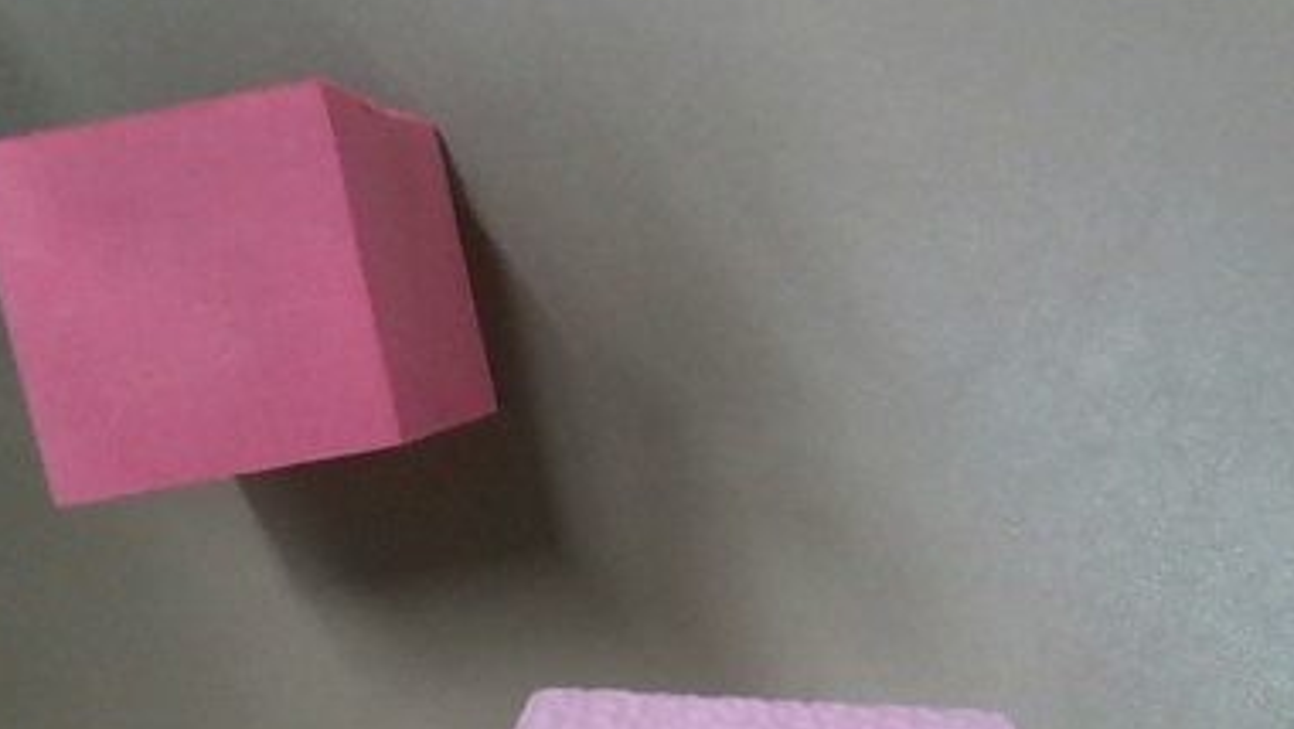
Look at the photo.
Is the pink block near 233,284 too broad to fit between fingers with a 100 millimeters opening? no
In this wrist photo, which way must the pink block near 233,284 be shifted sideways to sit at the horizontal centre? right
